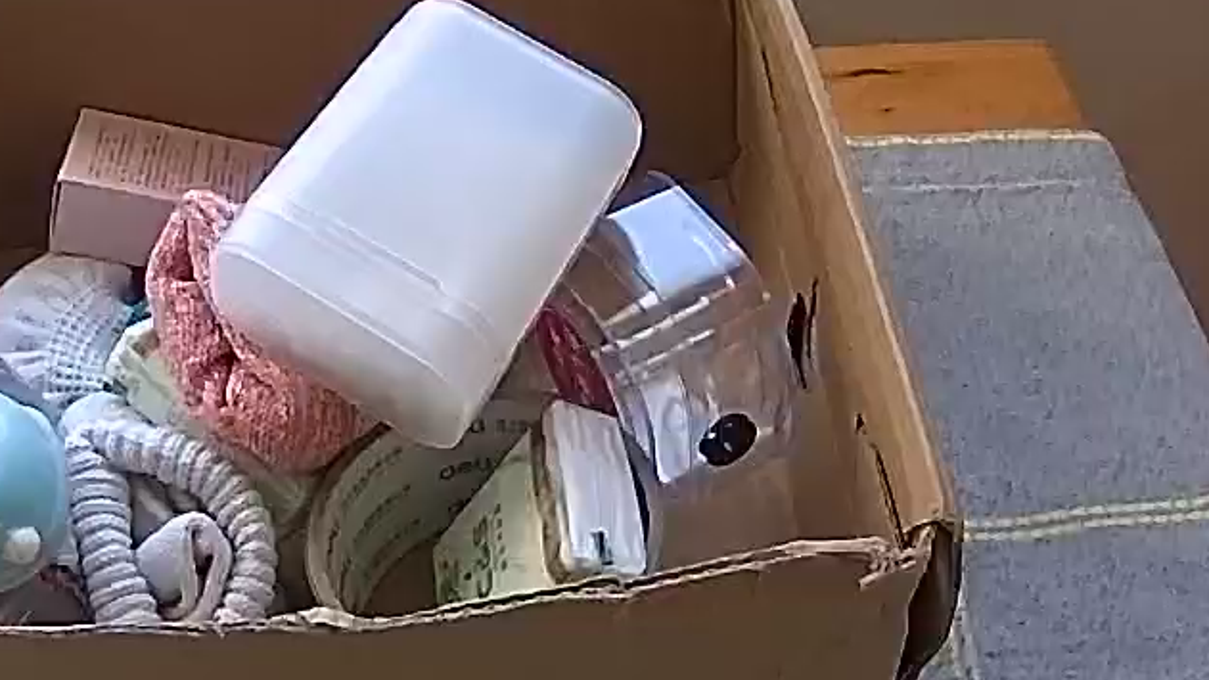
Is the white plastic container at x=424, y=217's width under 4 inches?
yep
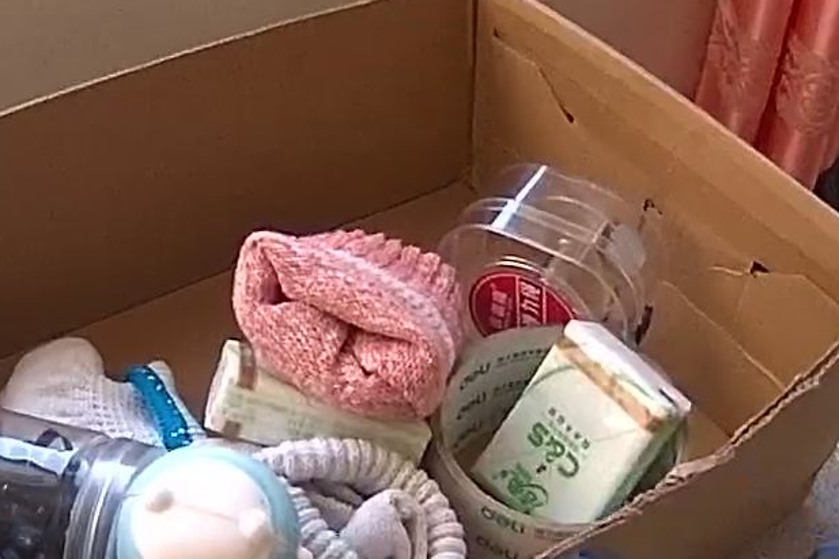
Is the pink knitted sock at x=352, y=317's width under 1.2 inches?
nope
